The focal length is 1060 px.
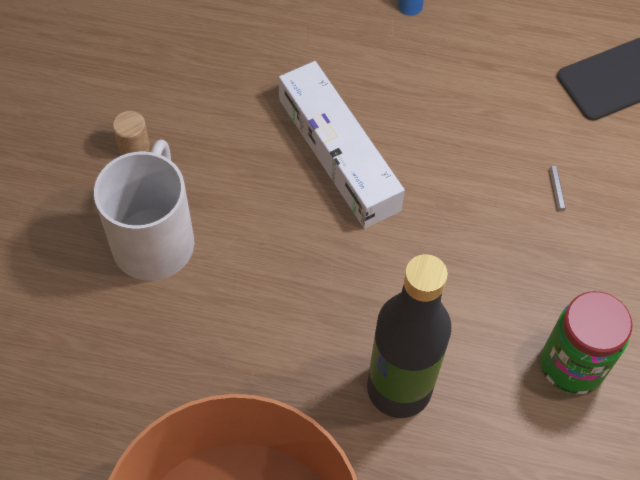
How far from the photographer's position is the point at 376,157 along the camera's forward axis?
1039 millimetres

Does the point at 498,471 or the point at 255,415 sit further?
the point at 498,471

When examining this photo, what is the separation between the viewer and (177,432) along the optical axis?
0.868 metres

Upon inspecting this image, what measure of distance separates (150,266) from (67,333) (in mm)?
99

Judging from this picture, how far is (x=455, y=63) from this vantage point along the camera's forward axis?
1.149 meters

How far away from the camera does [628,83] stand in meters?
1.130

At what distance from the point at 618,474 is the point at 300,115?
0.460m

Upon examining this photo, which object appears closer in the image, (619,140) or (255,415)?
(255,415)

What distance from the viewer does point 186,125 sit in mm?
1103

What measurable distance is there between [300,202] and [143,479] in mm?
324

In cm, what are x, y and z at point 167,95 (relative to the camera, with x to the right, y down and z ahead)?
(-16.2, -15.3, 112.1)

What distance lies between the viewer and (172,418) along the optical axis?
2.756ft

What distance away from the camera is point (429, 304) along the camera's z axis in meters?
0.781

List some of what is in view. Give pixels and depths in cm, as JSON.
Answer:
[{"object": "jar", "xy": [586, 342], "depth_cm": 88.3}, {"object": "mug", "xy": [143, 202], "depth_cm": 103.6}]

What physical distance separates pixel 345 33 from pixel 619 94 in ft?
0.990

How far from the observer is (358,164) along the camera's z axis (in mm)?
1034

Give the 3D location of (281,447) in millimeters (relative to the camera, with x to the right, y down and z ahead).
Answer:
(-34, 181, 923)

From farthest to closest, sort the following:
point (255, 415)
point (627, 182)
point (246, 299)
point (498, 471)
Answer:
point (627, 182) > point (246, 299) > point (498, 471) > point (255, 415)
